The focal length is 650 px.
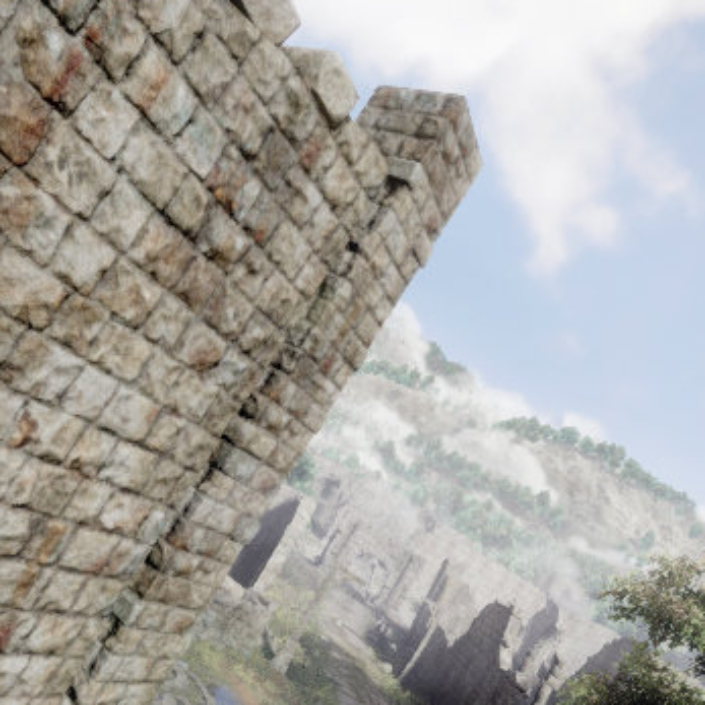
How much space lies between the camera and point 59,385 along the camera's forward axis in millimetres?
5380

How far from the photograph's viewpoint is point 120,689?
705cm

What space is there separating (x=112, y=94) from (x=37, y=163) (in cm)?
79

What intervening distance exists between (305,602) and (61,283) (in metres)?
39.4

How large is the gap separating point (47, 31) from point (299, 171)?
9.49 feet

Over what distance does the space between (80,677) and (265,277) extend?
486 cm

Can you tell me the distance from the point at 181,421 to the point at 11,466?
1870 mm

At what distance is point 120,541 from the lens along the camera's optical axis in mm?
6658

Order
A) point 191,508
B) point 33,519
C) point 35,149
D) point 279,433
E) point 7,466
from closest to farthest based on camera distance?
point 35,149 < point 7,466 < point 33,519 < point 191,508 < point 279,433

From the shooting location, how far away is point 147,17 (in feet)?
16.0

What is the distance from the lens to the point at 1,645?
5.79 m

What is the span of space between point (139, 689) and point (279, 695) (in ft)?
55.8

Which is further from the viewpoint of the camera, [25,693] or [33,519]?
[25,693]

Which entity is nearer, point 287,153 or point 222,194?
point 222,194

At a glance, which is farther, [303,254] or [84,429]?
[303,254]

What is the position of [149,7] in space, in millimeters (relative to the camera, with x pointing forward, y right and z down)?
(4871, -1541, -2557)

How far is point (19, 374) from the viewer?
5.03 metres

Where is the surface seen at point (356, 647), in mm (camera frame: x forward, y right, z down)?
(36669, 50, 17020)

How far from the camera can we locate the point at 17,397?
200 inches

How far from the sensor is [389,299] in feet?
28.3

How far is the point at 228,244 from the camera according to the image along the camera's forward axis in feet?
20.9

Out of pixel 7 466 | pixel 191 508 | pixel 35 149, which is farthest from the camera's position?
pixel 191 508

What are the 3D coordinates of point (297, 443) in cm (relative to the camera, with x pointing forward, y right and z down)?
(821, -75, 118)
